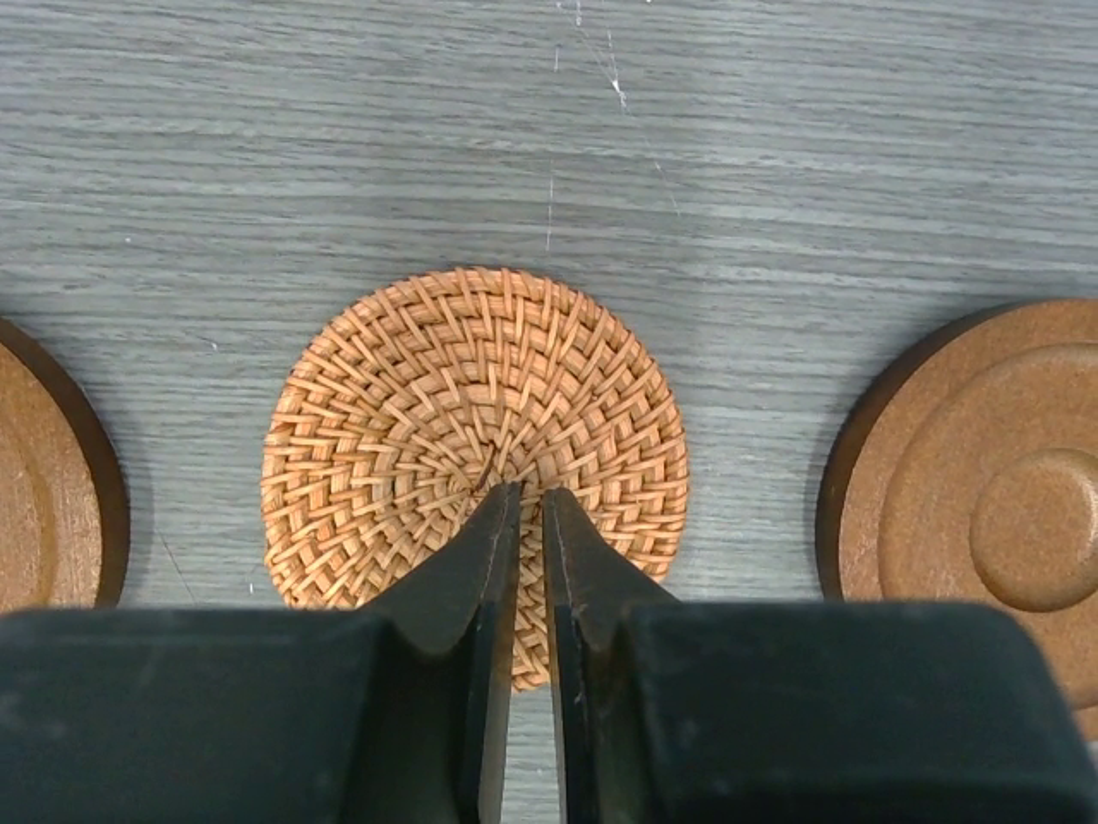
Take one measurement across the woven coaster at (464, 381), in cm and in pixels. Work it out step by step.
Physical size ≈ 9.5 cm
Opposite edges: (284, 392), (678, 537)
Apparent size = √((678 - 284)² + (537 - 392)²) = 420 px
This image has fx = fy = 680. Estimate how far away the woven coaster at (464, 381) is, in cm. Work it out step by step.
Depth = focal length · physical size / apparent size = 680 · 9.5 / 420 = 15.4 cm
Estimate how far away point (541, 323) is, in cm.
14.9
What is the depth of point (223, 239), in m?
0.147
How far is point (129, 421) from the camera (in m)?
0.150
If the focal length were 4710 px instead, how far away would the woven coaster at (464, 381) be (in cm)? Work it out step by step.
Depth = focal length · physical size / apparent size = 4710 · 9.5 / 420 = 106.5 cm
